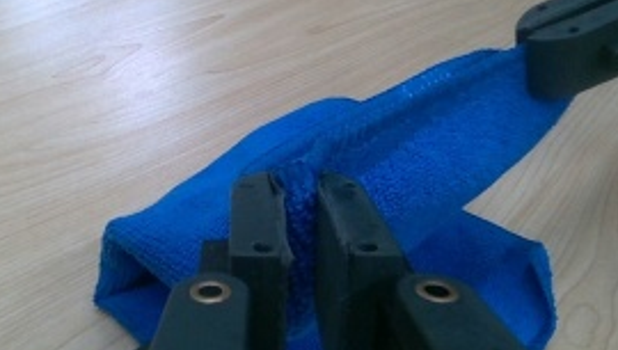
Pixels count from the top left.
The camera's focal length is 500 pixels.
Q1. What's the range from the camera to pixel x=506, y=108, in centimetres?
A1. Roughly 16.0 centimetres.

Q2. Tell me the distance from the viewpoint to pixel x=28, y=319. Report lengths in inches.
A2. It's 6.7 inches away.

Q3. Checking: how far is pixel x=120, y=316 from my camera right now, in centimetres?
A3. It's 17.3 centimetres away.

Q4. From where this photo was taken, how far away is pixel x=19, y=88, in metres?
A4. That's 0.259 metres.

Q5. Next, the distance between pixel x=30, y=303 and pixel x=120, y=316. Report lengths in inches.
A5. Around 1.4 inches, point to point.

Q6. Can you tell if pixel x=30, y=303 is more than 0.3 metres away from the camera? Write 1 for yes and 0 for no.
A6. 0

